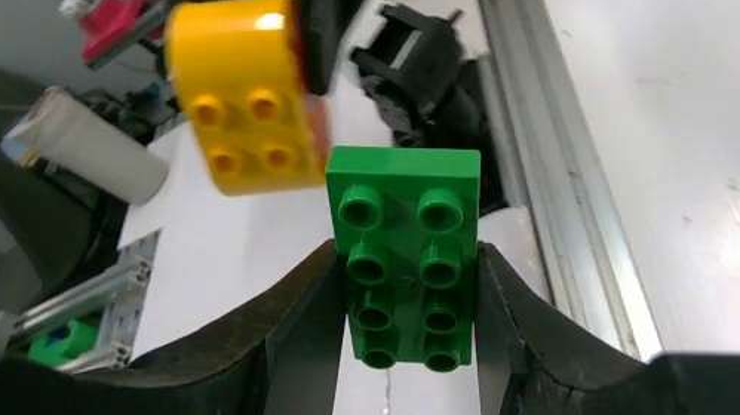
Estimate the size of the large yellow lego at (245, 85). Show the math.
Physical size ≈ 5.6 cm
Opposite edges: (223, 2), (274, 189)
Size in the image = √((274 - 223)² + (189 - 2)²) = 194 px
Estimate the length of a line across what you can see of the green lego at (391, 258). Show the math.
Physical size ≈ 2.9 cm
Opposite edges: (344, 257), (473, 261)
Size in the image = √((473 - 344)² + (261 - 257)²) = 129 px
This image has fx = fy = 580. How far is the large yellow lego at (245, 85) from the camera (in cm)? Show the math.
Depth = focal length × physical size / size in the image = 580 × 5.6 / 194 = 16.7 cm
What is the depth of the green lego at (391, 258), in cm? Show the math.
Depth = focal length × physical size / size in the image = 580 × 2.9 / 129 = 13.0 cm
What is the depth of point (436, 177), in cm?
11.8
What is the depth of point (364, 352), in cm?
14.5
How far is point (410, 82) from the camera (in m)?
0.46
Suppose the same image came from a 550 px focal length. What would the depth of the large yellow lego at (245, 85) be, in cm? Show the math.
Depth = focal length × physical size / size in the image = 550 × 5.6 / 194 = 15.9 cm
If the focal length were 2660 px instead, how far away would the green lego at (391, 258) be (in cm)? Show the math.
Depth = focal length × physical size / size in the image = 2660 × 2.9 / 129 = 59.8 cm
